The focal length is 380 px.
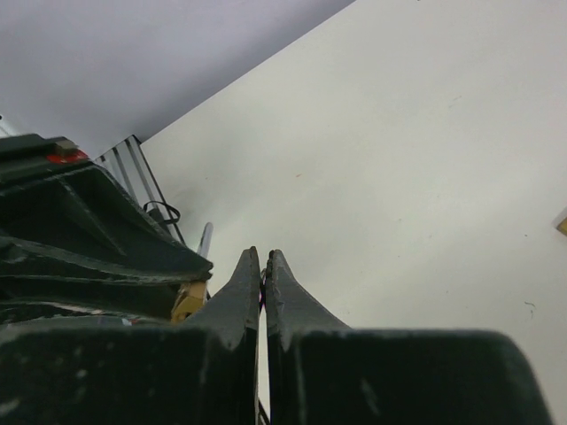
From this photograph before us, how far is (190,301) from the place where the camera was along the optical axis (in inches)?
6.52

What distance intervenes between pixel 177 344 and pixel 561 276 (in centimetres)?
49.9

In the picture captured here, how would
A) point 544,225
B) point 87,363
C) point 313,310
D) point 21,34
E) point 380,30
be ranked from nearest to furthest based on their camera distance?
point 87,363 < point 313,310 < point 544,225 < point 21,34 < point 380,30

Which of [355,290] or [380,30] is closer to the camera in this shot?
[355,290]

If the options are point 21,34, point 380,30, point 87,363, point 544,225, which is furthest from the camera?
point 380,30

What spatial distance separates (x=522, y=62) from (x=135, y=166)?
654 mm

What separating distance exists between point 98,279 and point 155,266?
0.023 metres

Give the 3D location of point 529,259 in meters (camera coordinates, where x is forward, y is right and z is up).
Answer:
(0.438, 0.276, -0.053)

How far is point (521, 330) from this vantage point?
407mm

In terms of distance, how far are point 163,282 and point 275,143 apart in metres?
0.491

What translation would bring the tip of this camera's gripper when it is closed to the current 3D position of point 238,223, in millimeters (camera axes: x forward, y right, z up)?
(427, -60, 1)

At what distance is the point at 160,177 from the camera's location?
675mm

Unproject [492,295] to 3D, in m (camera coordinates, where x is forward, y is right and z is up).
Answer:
(0.431, 0.231, -0.092)

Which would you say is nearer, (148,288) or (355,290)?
(148,288)

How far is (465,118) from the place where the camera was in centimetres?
55.5

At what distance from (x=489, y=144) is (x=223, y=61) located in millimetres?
502

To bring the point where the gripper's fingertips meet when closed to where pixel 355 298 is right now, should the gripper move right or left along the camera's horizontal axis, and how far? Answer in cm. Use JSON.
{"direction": "right", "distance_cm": 9.5}

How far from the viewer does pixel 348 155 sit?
1.906 ft

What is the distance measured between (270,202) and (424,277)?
0.241 m

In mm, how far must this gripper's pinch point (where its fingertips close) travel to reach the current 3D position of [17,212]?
102

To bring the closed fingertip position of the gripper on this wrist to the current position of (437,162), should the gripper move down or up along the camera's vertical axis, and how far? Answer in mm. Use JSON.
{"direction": "up", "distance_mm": 86}

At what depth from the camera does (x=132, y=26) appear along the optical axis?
62.5cm

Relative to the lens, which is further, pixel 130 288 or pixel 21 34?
pixel 21 34

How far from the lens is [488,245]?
459 mm

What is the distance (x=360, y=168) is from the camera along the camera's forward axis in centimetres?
56.4

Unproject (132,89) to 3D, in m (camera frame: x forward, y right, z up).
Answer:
(0.698, -0.281, 0.228)

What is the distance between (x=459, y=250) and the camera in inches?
18.35
